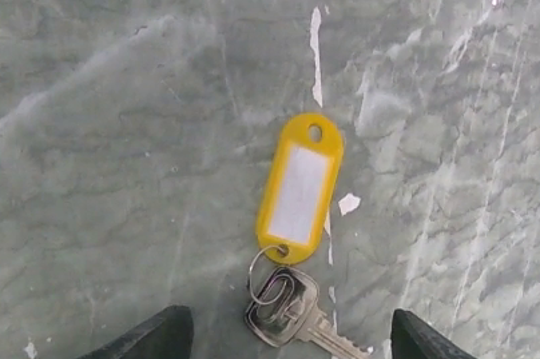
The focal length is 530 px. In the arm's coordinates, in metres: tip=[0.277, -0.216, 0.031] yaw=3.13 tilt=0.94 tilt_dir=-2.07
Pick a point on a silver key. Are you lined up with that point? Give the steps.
Silver key: at (300, 312)
Going straight down, the gripper lands at: (276, 310)
Offset right in the picture: about 0.009 m
Offset up in the picture: about -0.002 m
Picture right, in the arm's axes = (cos(yaw), sin(yaw)) = (cos(3.13), sin(3.13)) = (-1.000, 0.012)
Picture up, in the arm's axes = (-sin(yaw), cos(yaw)) = (-0.012, -1.000)
Move = offset right * picture right + offset up * picture up = 0.009 * (-1.000, 0.012) + (-0.002) * (-0.012, -1.000) = (-0.009, 0.002) m
Goal = tip + move = (0.277, -0.216) + (-0.009, 0.002) = (0.268, -0.214) m
Distance to move = sqrt((-0.009)^2 + 0.002^2) = 0.009 m
Lined up (within 0.02 m)? 0.009 < 0.02, so yes
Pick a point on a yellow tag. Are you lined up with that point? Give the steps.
Yellow tag: at (300, 187)
Going straight down, the gripper lands at: (276, 310)
Offset right in the picture: about 0.007 m
Offset up in the picture: about 0.039 m
Picture right, in the arm's axes = (cos(yaw), sin(yaw)) = (cos(3.13), sin(3.13)) = (-1.000, 0.012)
Picture up, in the arm's axes = (-sin(yaw), cos(yaw)) = (-0.012, -1.000)
Move = offset right * picture right + offset up * picture up = 0.007 * (-1.000, 0.012) + 0.039 * (-0.012, -1.000) = (-0.007, -0.039) m
Goal = tip + move = (0.277, -0.216) + (-0.007, -0.039) = (0.270, -0.255) m
Distance to move = sqrt((-0.007)^2 + (-0.039)^2) = 0.040 m
Lined up (within 0.02 m)? 0.040 >= 0.02, so no
